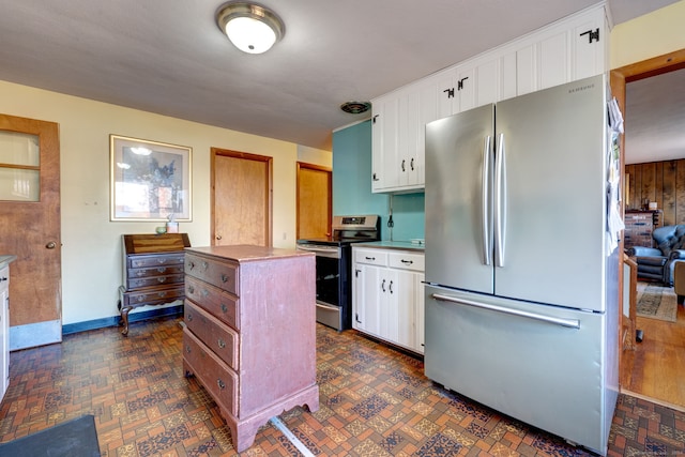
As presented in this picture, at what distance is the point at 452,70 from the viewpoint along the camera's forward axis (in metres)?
2.51

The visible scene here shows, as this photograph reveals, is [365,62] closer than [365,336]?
Yes

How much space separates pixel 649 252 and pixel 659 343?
4.32 metres

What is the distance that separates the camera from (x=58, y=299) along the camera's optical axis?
2855 mm

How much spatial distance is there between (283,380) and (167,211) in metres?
2.86

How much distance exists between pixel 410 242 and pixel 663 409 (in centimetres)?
208

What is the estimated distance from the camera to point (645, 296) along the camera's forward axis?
14.9 feet

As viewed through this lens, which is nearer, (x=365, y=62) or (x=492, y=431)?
(x=492, y=431)

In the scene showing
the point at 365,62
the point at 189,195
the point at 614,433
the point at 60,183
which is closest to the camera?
the point at 614,433

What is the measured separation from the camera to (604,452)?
4.71ft

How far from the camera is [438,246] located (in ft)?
6.53

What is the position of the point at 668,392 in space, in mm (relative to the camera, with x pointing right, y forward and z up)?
(2161, 2006, -1086)

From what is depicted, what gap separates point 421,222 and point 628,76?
190 cm

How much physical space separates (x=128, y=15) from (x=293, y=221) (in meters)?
3.25

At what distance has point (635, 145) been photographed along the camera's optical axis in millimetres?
5211

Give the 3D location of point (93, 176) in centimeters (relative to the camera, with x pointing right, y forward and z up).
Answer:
(-264, 321, 56)

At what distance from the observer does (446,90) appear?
2.57m

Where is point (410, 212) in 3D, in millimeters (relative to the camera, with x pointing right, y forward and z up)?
(765, 3406, 181)

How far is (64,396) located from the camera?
6.49 feet

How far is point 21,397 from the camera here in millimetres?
1962

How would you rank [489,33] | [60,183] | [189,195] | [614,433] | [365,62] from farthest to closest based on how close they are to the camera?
[189,195]
[60,183]
[365,62]
[489,33]
[614,433]

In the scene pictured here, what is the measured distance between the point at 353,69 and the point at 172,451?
111 inches
